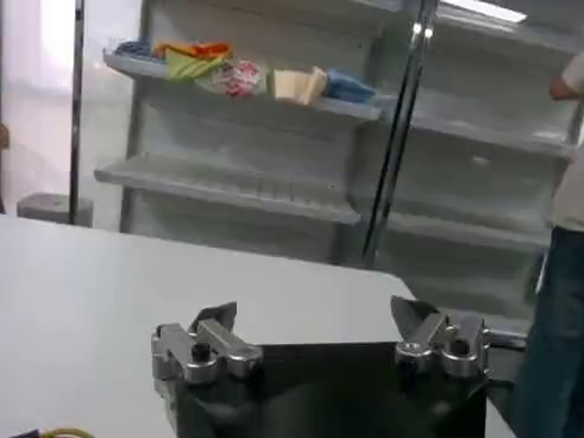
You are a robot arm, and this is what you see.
Tell me the distance from the camera to the spot at pixel (x=242, y=273). No need to be exact.
0.6 meters

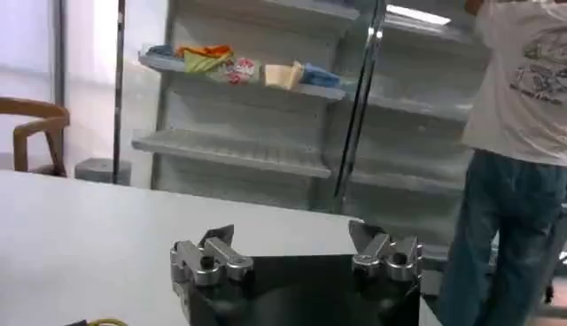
Tell me the distance from the camera to the spot at pixel (x=198, y=50). No need to be exact.
1.2 meters

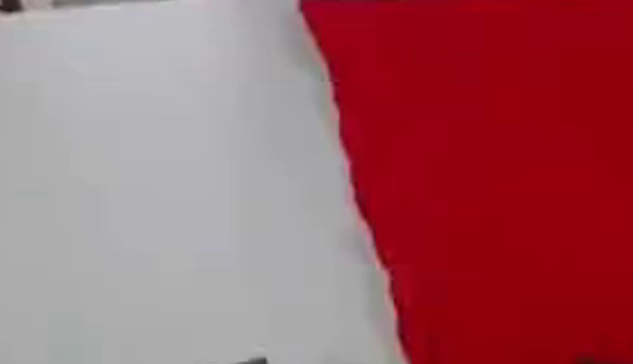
Tell me the distance from the camera to the spot at pixel (x=629, y=294). No need to be exact.
0.3 meters

